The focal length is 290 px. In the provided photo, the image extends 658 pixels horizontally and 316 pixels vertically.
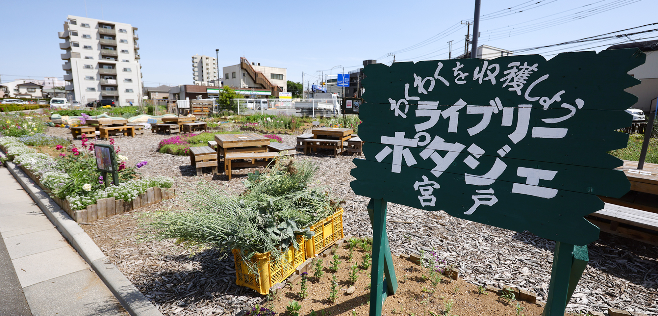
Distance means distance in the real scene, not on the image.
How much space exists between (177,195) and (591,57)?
4.90 meters

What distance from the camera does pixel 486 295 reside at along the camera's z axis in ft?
8.96

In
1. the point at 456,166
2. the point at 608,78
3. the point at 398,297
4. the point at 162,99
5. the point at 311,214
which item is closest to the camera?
the point at 608,78

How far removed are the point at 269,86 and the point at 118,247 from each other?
52389 mm

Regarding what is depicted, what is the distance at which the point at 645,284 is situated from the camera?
2.97 metres

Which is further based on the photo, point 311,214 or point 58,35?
point 58,35

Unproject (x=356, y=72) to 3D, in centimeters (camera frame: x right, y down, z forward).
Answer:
(610, -1874, 6475)

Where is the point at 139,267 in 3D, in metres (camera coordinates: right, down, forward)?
(-2.14, 1.23, 3.32)

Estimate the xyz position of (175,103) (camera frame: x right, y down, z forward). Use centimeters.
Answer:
(-1681, -595, 3225)

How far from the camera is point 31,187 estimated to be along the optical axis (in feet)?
19.9

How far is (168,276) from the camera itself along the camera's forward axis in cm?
311

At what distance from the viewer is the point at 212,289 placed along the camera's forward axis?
2.84m

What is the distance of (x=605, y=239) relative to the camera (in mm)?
3941

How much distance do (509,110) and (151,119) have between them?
1910 cm

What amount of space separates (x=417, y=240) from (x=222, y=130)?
514 inches

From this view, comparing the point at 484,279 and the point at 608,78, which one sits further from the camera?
the point at 484,279

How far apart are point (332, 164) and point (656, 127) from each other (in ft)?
37.3

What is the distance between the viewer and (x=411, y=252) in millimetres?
3508

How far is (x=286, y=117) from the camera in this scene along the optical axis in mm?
16547

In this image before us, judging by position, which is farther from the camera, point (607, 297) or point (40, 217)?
point (40, 217)

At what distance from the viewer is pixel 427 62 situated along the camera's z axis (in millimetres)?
1898

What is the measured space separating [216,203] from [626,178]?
296 cm

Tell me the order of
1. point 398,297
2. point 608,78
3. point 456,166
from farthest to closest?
point 398,297
point 456,166
point 608,78
